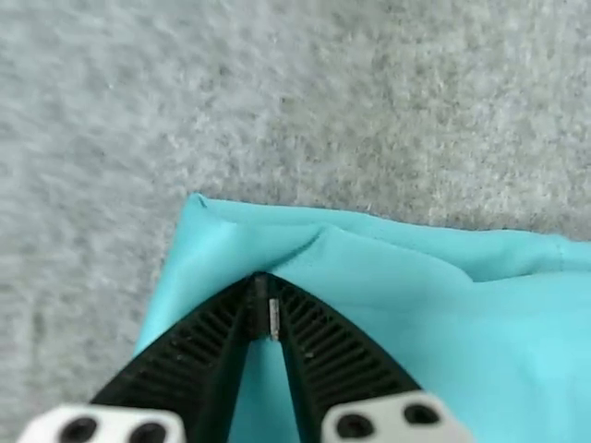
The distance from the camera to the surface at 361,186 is 129 millimeters.
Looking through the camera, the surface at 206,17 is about 115 millimeters away.
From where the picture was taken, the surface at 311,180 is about 125 millimeters away.
